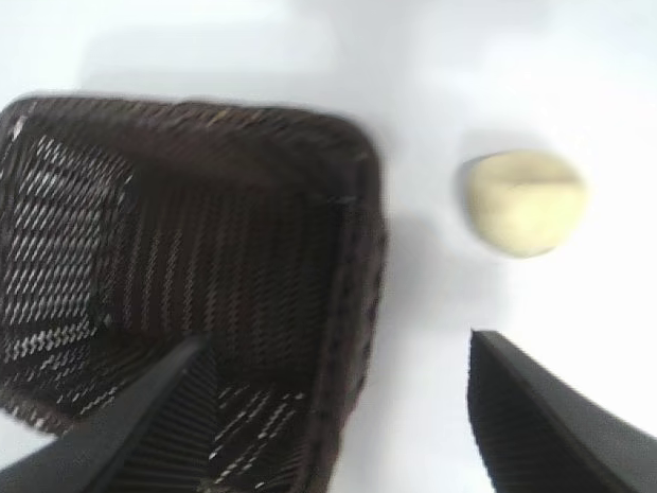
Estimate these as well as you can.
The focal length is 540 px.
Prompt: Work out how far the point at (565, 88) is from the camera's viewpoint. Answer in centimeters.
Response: 31.4 centimeters or so.

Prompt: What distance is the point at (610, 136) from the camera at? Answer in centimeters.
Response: It's roughly 30.1 centimeters from the lens.

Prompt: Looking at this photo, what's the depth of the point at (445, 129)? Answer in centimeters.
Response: It's roughly 33.9 centimeters from the lens.

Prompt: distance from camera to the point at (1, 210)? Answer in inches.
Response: Maybe 14.8 inches.

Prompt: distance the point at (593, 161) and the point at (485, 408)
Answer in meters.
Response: The distance is about 0.239 meters.

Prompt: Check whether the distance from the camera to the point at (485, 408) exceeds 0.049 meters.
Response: Yes.

